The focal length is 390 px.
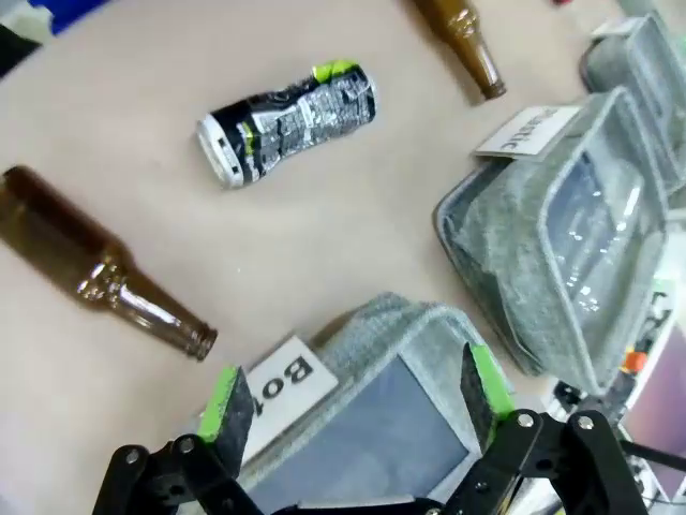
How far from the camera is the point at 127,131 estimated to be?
0.845 ft

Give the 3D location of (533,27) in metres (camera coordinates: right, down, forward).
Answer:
(0.259, -0.321, 0.417)

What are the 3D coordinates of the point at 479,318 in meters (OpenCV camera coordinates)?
(0.133, 0.053, 0.360)

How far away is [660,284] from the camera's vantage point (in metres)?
0.636

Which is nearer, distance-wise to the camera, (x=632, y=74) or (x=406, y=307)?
(x=406, y=307)

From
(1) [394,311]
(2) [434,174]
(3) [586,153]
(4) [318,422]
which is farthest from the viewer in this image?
(3) [586,153]

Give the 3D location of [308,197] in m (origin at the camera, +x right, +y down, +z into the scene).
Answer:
(-0.028, -0.052, 0.306)

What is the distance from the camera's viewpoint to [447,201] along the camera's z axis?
34.3 cm

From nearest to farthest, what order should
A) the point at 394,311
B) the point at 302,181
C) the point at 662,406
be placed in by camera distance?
the point at 394,311
the point at 302,181
the point at 662,406

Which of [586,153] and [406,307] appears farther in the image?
[586,153]

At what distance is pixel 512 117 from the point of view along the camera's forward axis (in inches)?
15.31

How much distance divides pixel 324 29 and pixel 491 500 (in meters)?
0.366

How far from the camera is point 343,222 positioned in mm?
316

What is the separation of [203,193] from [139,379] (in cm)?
15.0

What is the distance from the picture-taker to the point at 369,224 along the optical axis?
1.060 ft

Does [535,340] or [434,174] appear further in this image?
[434,174]

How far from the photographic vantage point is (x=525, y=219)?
255 millimetres

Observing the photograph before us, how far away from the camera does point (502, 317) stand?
1.065 ft

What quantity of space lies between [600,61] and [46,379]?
721 mm

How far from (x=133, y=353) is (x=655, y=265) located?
0.562 meters

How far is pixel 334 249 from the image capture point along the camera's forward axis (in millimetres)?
313

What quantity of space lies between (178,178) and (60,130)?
0.113 metres

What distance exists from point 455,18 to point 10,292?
0.462m
